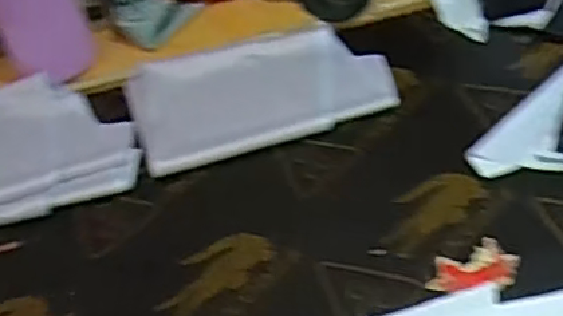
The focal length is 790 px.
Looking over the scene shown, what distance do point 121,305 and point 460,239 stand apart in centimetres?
29.0

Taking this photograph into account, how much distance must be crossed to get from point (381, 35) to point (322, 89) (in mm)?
111

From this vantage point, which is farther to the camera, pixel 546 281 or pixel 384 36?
pixel 384 36

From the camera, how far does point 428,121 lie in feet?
2.50

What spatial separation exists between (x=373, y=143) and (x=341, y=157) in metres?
0.03

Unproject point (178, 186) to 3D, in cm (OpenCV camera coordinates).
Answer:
(-9.7, 2.7, 74.7)

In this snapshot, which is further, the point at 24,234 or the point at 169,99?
the point at 169,99

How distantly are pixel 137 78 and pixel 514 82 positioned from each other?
39.9cm

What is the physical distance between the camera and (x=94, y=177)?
0.75m

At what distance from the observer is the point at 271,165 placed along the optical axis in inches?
29.70

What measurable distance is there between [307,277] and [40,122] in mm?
345

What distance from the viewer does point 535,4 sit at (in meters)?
0.84

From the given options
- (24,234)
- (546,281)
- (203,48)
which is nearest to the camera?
(546,281)

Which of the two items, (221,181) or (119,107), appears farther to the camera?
(119,107)

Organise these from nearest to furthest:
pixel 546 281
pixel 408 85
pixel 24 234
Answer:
1. pixel 546 281
2. pixel 24 234
3. pixel 408 85

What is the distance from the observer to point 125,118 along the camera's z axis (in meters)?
0.82

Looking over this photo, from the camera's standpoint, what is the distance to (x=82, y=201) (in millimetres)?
736

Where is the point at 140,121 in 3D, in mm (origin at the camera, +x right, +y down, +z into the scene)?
(-145, -38, 814)

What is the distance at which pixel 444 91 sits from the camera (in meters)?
0.79

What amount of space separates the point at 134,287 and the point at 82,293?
43 millimetres

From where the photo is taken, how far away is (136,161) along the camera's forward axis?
0.78 meters

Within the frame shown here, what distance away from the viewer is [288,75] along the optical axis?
2.762 feet

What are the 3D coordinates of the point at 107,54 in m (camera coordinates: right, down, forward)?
(-0.191, -0.114, 0.874)
